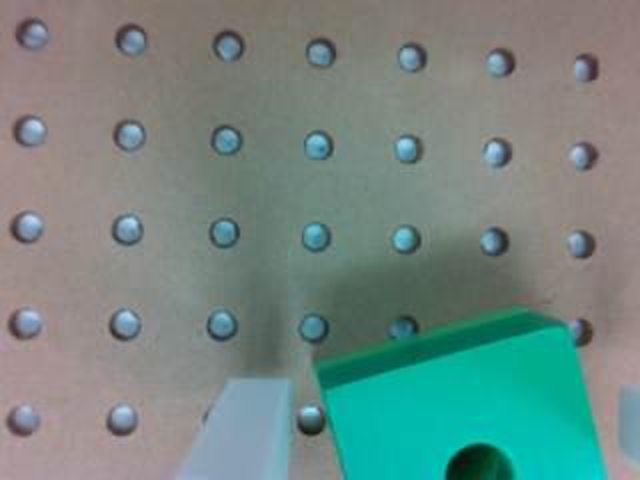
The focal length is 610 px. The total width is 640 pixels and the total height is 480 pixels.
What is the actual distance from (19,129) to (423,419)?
12.6cm

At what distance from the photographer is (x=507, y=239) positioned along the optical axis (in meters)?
0.176

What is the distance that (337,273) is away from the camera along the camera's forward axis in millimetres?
170

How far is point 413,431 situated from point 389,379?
0.013m

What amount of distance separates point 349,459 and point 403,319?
4.7 centimetres

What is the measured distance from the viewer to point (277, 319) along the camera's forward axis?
16.9 centimetres

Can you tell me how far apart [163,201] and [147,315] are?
31mm

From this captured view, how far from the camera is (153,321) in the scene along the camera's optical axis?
6.51 inches

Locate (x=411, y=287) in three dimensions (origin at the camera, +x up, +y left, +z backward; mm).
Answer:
(-14, -25, -172)

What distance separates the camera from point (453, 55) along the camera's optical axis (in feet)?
0.568

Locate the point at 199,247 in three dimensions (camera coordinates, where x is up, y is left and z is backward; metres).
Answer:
(-0.002, 0.033, -0.166)

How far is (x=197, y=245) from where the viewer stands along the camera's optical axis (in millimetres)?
166

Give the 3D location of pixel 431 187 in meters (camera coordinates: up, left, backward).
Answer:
(0.015, -0.031, -0.173)

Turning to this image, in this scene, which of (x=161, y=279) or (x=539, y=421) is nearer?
(x=539, y=421)

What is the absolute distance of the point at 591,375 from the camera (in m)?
0.178

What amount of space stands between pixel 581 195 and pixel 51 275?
148mm

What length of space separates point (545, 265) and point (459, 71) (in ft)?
0.198

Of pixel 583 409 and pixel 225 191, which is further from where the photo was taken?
pixel 225 191

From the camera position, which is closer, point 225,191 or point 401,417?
point 401,417

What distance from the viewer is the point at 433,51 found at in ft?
0.566

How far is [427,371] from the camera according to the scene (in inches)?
5.59
